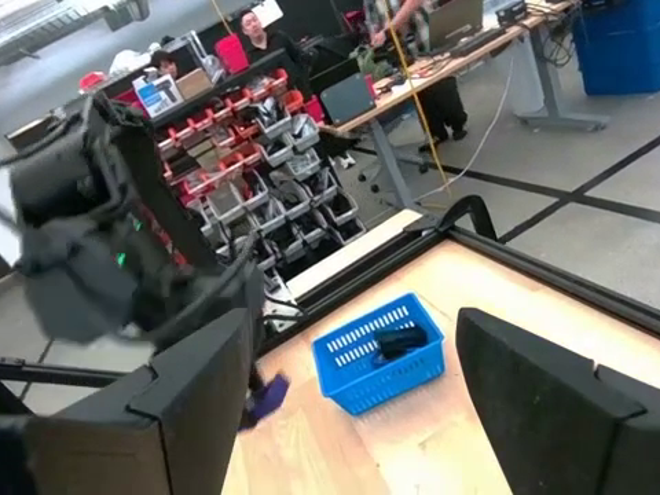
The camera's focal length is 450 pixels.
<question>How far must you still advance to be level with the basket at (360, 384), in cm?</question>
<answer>32.3 centimeters.</answer>
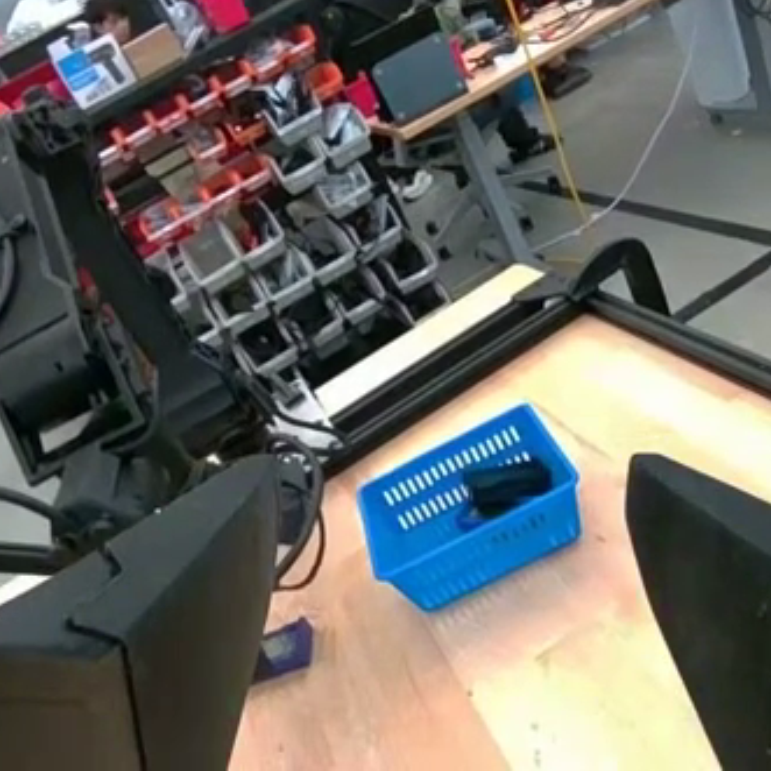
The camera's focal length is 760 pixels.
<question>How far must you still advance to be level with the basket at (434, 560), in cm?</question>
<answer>33.0 centimeters.</answer>
